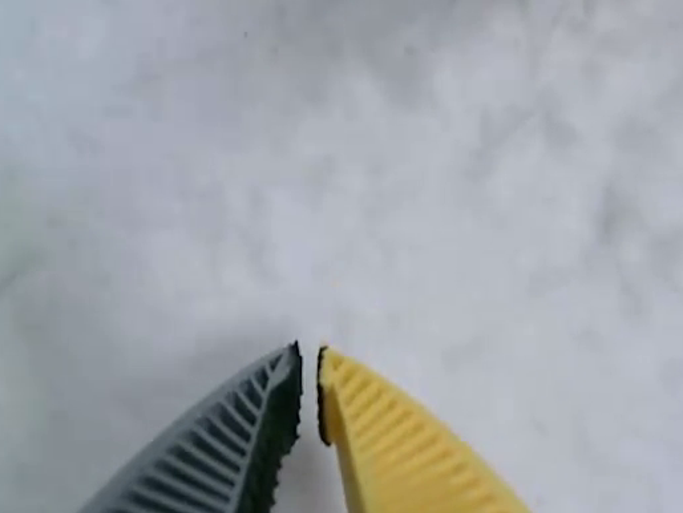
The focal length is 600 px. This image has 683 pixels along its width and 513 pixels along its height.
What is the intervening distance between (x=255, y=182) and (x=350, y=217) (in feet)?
0.09

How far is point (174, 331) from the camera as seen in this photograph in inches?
6.33

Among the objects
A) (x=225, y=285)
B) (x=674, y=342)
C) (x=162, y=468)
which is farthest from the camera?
(x=225, y=285)

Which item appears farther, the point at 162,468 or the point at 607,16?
the point at 607,16

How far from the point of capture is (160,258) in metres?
0.17

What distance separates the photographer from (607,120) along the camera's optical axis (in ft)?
0.48

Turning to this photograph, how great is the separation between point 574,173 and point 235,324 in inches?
3.65

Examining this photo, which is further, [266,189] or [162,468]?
[266,189]

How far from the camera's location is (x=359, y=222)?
0.15 m

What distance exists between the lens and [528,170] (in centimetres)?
14.7

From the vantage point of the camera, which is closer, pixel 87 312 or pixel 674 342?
pixel 674 342

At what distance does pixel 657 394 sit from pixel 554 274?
34 mm

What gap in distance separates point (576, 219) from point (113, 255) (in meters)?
0.12

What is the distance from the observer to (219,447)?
97 millimetres

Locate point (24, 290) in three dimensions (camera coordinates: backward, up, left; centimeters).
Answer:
(-17.3, -1.0, 9.1)

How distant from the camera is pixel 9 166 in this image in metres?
0.18

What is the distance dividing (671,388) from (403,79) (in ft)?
0.32

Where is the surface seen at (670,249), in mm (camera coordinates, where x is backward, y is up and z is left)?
(-137, 2, -75)

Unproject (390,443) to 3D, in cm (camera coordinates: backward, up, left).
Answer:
(-10.1, -3.2, -0.8)

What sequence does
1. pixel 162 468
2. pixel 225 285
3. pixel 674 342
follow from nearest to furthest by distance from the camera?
1. pixel 162 468
2. pixel 674 342
3. pixel 225 285

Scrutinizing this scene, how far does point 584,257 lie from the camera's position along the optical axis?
14.1cm

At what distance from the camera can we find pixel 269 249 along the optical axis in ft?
0.52

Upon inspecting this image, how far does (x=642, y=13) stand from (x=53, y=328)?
0.17 meters
